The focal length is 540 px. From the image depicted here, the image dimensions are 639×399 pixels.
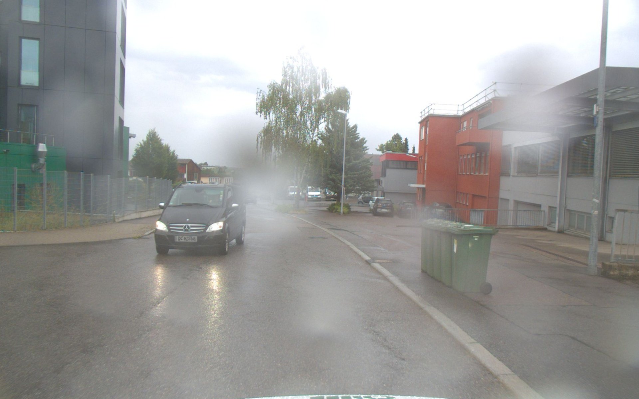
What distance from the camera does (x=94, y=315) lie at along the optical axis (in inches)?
274

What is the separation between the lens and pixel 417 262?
12.7 m

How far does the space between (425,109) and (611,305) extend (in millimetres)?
51386

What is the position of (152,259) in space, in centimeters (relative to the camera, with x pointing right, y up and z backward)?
(-427, -150, -1332)

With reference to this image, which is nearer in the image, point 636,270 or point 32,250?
point 636,270

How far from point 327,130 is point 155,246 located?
3433 cm

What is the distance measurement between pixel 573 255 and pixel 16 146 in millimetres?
29392

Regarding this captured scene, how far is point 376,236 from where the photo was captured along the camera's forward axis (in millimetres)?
20479

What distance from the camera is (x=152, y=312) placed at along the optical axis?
7136 millimetres

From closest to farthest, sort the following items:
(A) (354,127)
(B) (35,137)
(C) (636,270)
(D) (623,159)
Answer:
1. (C) (636,270)
2. (D) (623,159)
3. (B) (35,137)
4. (A) (354,127)

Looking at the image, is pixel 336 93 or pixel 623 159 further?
pixel 336 93

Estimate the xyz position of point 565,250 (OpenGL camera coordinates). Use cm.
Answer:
(745, -159, -1664)

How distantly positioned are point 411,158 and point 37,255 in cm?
5540

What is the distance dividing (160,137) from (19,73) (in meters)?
30.9

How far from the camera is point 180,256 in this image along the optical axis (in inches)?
541

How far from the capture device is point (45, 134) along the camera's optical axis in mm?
35659

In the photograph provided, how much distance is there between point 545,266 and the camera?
12315 mm

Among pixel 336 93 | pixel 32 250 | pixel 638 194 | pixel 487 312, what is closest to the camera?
pixel 487 312

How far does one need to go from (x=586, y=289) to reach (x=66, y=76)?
35435 mm

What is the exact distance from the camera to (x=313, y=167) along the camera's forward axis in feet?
167

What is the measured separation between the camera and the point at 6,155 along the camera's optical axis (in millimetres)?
29816

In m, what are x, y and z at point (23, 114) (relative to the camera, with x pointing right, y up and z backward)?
(-19.87, 5.13, -35.43)

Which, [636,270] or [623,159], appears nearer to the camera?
[636,270]
